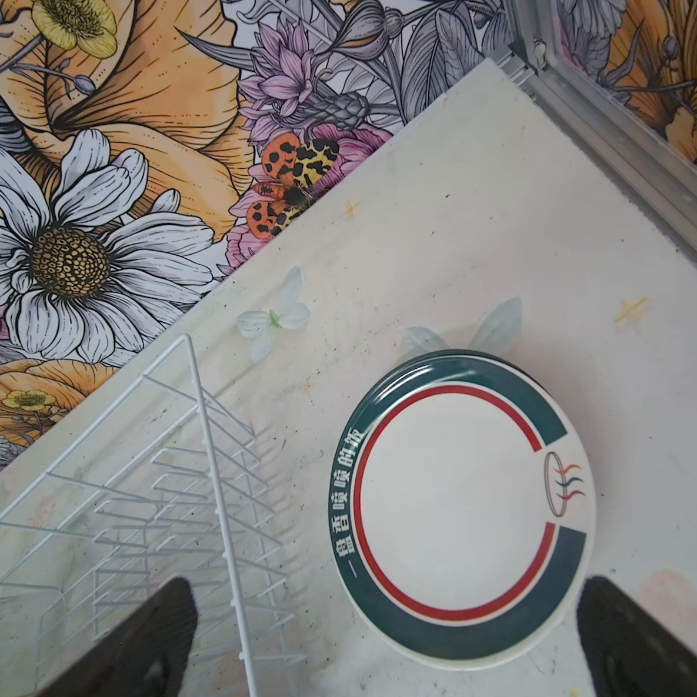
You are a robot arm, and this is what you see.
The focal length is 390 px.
**Question:** Please estimate how far the teal-and-red-rimmed plate seen at (462, 510) lies ahead of the gripper tips along its pointing axis. Measure in metres. Format: JSON
**Answer:** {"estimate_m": 0.130}

**Question:** how much to nudge the hand left or right for the teal-and-red-rimmed plate seen at (462, 510)
Measure in metres. Format: JSON Use signs: + is left.
**Answer:** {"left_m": -0.052}

